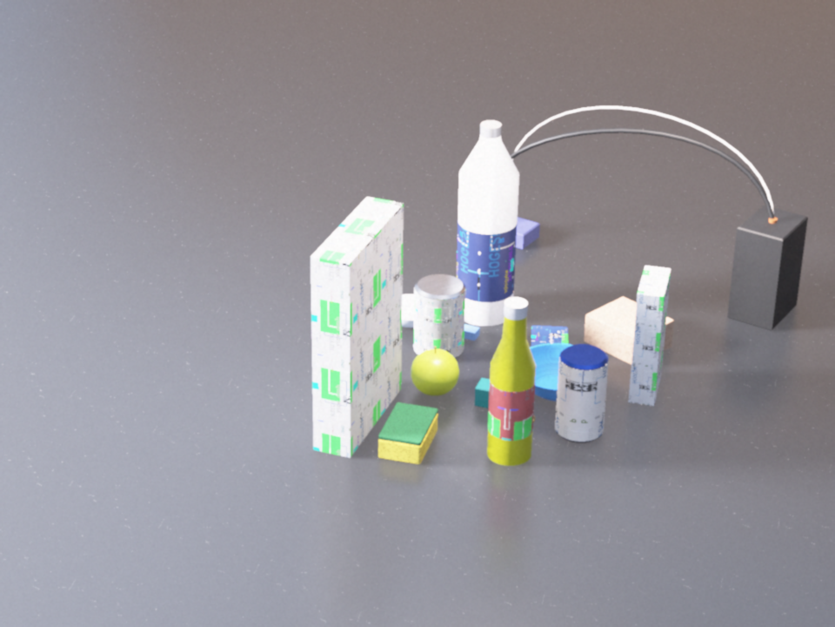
Q: For this image, determine the depth of the can near 439,314.
A) 2.64 metres B) 1.52 metres C) 0.51 metres D) 0.88 metres
A: A
Q: For this image, determine the depth of pixel 391,326.
A) 2.52 metres B) 4.02 metres
A: A
Q: For this image, determine the depth of the block near 470,332.
A) 1.40 metres B) 2.74 metres
A: B
